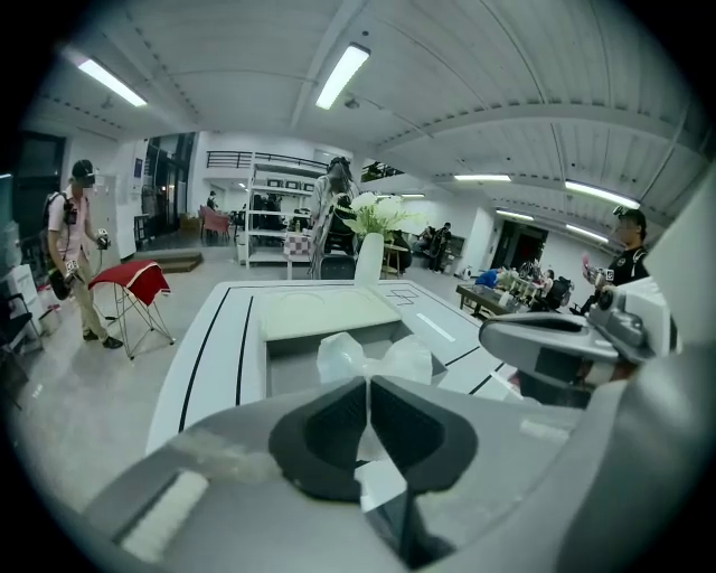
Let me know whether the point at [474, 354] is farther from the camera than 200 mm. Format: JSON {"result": true}
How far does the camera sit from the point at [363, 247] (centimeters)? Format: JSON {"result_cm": 46.2}
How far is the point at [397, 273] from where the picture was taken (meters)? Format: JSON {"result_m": 2.990}
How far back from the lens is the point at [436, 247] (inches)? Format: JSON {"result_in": 164.1}
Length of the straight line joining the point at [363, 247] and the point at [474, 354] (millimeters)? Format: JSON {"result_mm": 397}
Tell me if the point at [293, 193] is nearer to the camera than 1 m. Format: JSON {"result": false}
